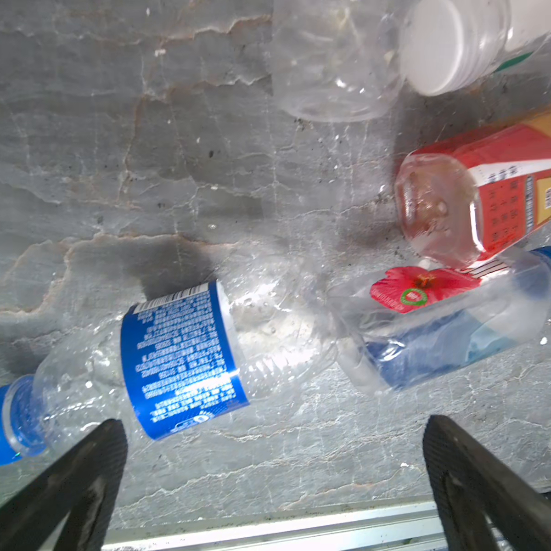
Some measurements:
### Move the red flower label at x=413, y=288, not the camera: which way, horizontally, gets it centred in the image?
Left.

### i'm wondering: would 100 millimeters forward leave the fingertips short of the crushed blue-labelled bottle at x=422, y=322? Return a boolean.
False

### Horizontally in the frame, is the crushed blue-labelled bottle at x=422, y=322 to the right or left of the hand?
Right.

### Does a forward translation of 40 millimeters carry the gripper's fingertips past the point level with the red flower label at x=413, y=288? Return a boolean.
False

